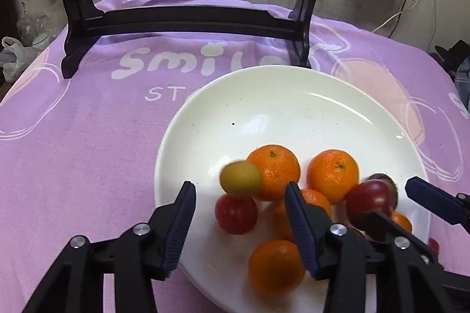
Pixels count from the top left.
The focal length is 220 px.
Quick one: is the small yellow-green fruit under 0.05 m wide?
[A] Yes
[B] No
[A]
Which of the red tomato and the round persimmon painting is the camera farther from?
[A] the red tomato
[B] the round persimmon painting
[B]
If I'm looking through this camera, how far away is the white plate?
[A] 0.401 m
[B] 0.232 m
[B]
